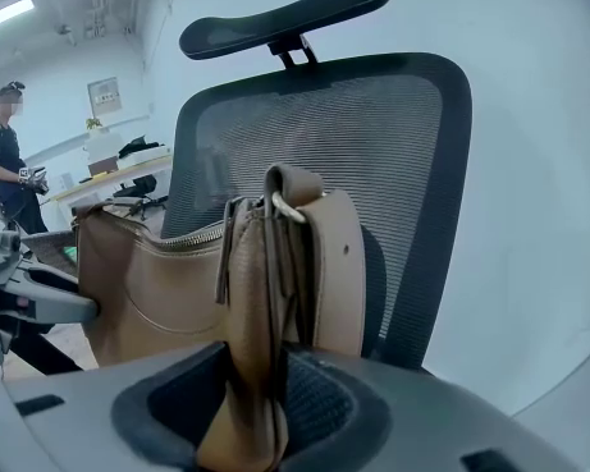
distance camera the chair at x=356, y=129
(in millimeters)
254
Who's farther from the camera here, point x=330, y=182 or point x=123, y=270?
point x=330, y=182
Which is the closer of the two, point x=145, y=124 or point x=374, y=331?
point x=374, y=331
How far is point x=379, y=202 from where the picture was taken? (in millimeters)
220
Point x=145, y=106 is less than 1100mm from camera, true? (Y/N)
N.
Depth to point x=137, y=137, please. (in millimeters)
2118
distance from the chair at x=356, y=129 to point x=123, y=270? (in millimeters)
325
